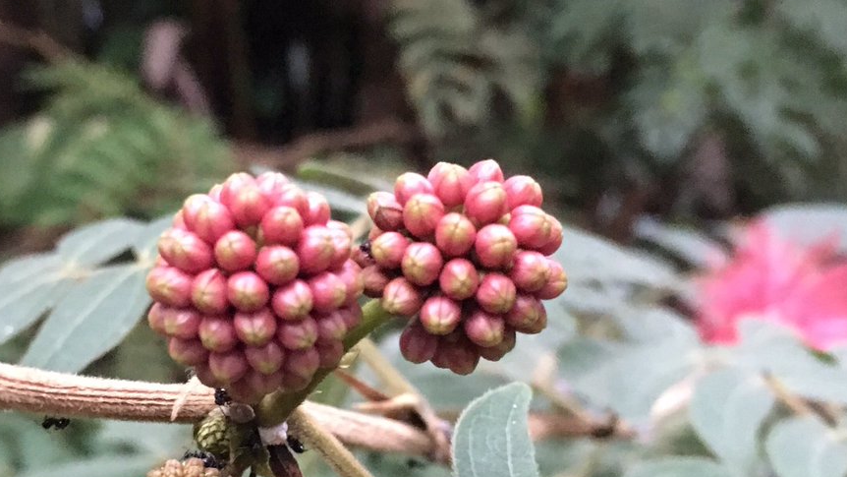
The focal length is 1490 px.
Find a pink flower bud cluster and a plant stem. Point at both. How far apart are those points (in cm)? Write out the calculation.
Pink flower bud cluster: pixel (254, 285), depth ≈ 14.7 cm
Plant stem: pixel (153, 403), depth ≈ 16.0 cm
Offset in the image plane ≈ 1.7 cm
Depth offset = 16.0 − 14.7 = 1.3 cm
Total distance = √(offset in the image plane² + depth offset²) = √(1.7² + 1.3²) = 2.1 cm
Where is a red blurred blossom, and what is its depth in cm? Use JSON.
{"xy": [794, 291], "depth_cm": 37.8}
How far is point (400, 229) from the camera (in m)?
0.160
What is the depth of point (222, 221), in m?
0.152
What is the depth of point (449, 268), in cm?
15.2
